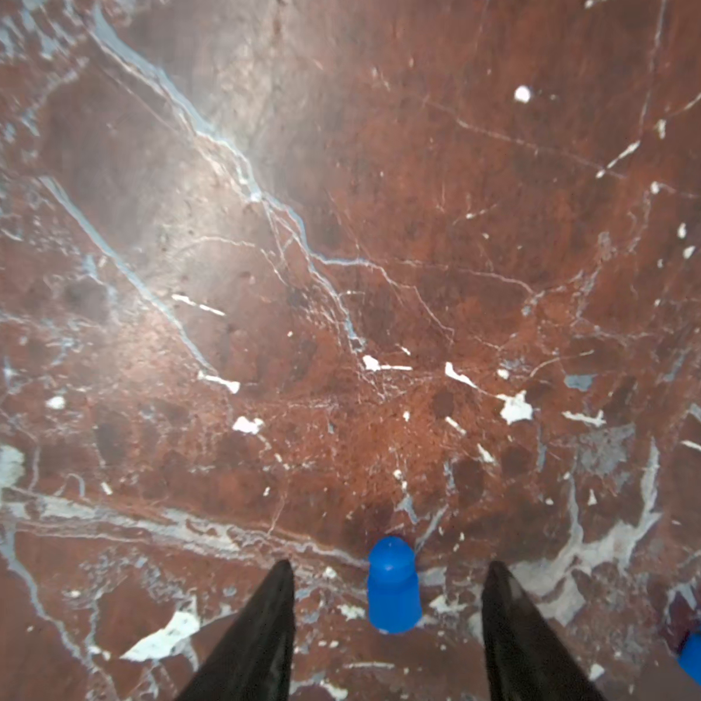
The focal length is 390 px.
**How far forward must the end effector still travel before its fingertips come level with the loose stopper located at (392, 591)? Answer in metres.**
The axial distance from the jaws to the loose stopper located at (392, 591) is 0.013 metres.

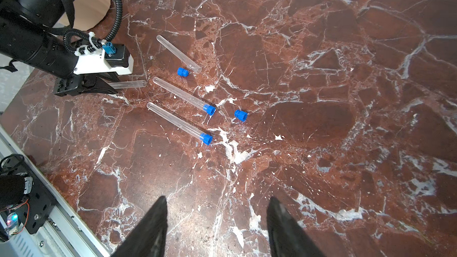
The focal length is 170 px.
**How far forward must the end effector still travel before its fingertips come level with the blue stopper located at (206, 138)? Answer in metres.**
The axial distance from the jaws to the blue stopper located at (206, 138) is 0.190 metres.

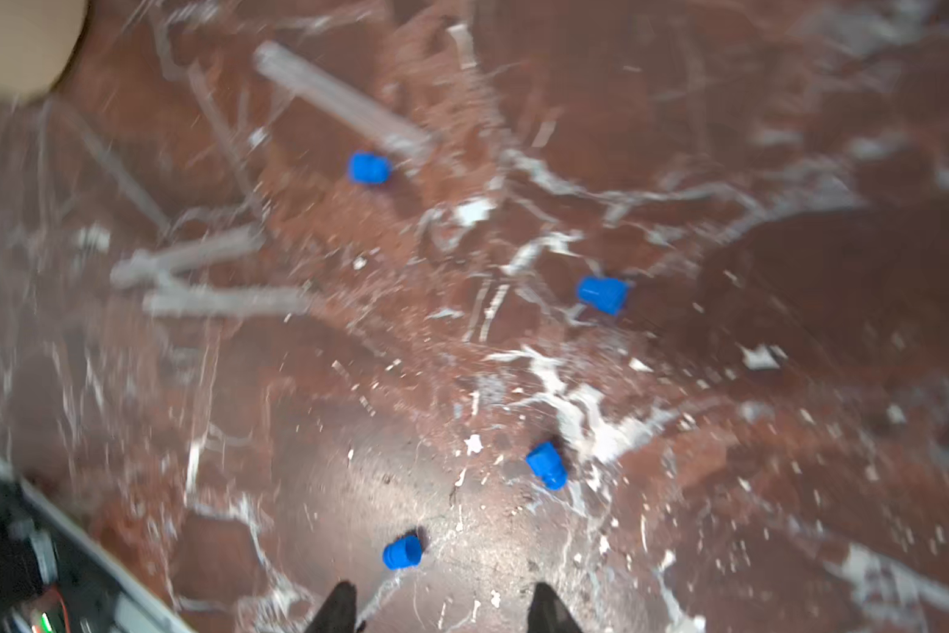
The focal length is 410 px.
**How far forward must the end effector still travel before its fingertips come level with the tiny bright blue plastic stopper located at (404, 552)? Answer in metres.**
The axial distance from the jaws to the tiny bright blue plastic stopper located at (404, 552) is 0.106 metres.

